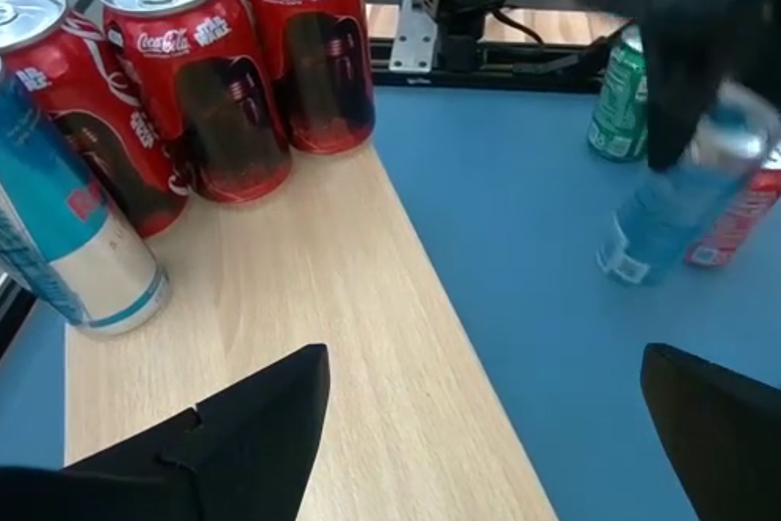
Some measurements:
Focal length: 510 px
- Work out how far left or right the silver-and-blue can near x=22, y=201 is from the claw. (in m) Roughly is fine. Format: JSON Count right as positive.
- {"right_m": -0.17}
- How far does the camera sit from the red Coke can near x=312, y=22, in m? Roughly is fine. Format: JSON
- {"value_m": 0.26}
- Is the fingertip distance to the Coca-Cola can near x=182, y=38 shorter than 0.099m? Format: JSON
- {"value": false}
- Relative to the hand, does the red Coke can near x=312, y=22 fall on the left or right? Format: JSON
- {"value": "left"}
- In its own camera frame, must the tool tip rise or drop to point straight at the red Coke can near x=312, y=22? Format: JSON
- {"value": "up"}
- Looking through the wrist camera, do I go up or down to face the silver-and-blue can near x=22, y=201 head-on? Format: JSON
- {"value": "up"}
